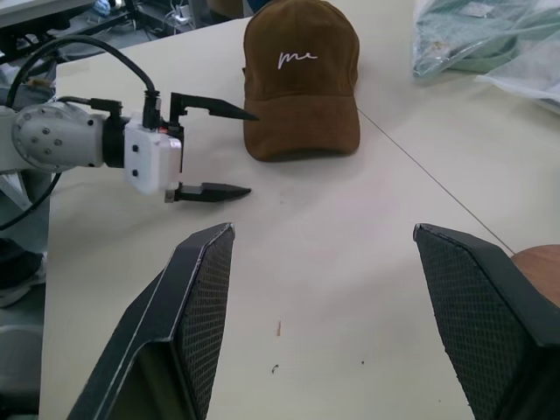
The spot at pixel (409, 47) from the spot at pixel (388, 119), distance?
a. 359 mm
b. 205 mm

b

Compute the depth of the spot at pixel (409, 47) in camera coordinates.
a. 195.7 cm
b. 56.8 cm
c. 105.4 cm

b

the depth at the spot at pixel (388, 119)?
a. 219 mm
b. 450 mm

b

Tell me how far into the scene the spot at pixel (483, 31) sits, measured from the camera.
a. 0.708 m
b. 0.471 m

b

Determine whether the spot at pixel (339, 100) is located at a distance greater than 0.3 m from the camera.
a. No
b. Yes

b

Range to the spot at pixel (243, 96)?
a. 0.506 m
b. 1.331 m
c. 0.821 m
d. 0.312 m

a

